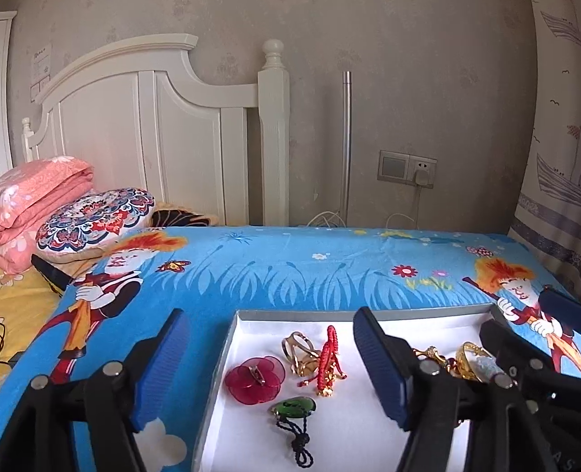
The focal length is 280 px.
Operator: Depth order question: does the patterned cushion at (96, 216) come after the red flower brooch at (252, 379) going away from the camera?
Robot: yes
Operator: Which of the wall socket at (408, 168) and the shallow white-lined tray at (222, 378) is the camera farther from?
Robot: wall socket
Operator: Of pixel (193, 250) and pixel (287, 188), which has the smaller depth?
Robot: pixel (193, 250)
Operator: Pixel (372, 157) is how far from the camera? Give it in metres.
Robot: 0.759
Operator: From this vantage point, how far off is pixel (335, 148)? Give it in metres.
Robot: 0.771
